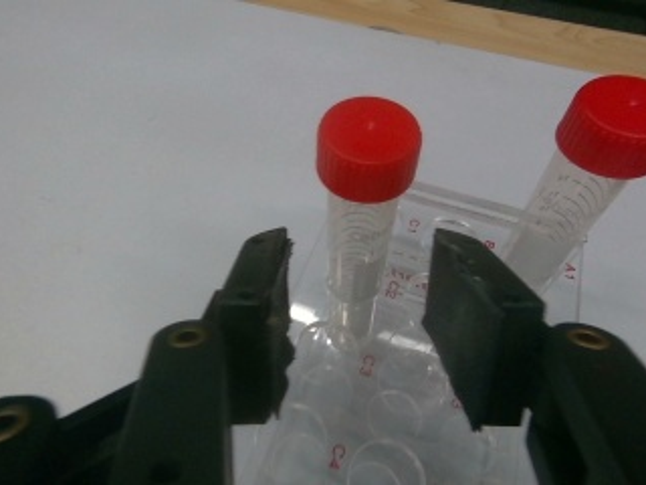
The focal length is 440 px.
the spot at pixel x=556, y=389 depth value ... 6.4cm
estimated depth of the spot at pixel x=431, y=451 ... 16.1cm
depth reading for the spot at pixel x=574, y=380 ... 5.9cm
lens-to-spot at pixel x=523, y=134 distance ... 26.5cm
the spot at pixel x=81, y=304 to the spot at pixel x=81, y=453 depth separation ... 14.2cm
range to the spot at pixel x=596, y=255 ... 21.7cm
